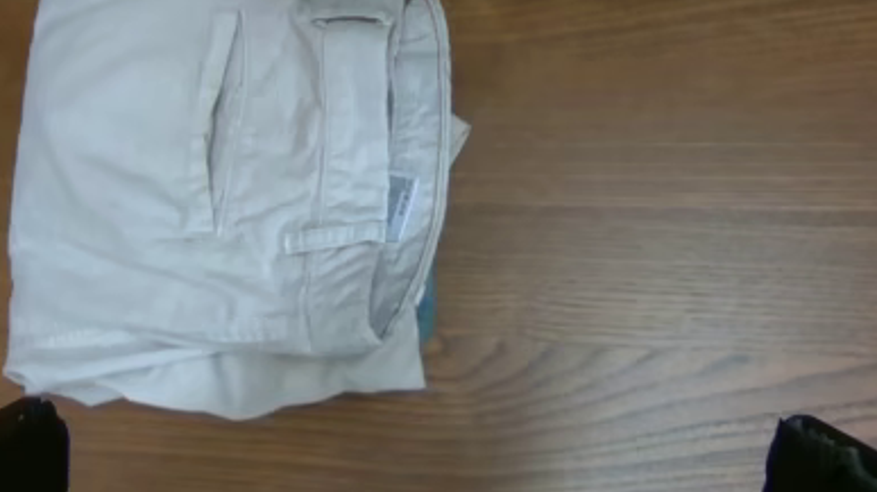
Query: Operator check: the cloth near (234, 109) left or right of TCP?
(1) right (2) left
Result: 2
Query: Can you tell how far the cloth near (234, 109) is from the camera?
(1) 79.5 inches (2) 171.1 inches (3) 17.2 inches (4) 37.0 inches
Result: 3
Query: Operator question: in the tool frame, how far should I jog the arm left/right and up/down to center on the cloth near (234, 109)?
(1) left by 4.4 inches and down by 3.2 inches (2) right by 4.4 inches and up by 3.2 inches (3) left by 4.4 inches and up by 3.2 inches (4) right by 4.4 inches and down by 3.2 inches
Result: 1
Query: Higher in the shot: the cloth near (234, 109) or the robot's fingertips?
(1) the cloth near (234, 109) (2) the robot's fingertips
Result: 1
